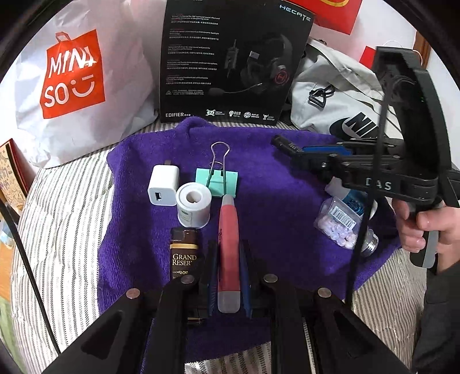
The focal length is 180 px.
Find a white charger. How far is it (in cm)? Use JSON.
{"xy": [162, 184], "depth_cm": 14.4}
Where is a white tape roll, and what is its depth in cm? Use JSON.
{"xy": [193, 204], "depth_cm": 13.5}
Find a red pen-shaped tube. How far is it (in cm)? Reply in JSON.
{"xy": [228, 239], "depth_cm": 11.4}
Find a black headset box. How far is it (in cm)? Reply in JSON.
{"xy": [230, 60], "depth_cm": 19.0}
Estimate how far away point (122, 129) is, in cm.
19.4
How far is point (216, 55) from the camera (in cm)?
17.9
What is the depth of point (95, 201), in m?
0.155
